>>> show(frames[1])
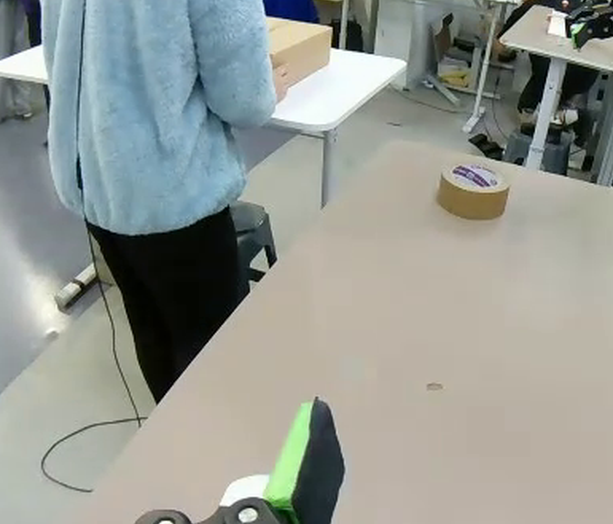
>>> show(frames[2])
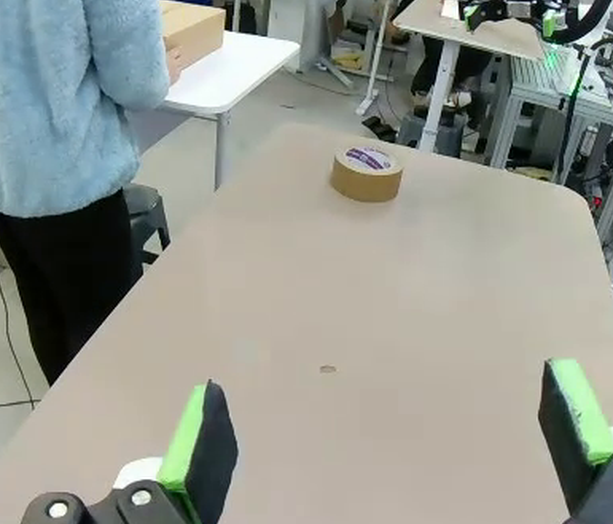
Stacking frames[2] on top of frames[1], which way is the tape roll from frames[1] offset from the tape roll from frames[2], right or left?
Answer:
Right.
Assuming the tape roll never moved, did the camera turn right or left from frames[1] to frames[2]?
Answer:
Right.
